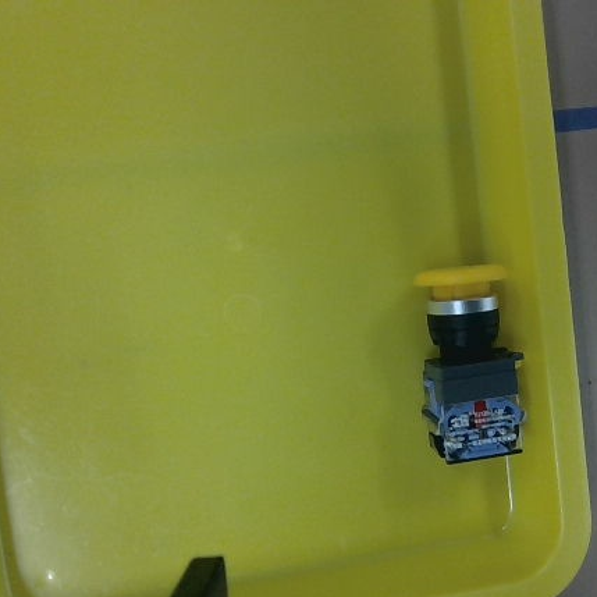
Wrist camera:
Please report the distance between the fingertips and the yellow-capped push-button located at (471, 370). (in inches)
4.3 in

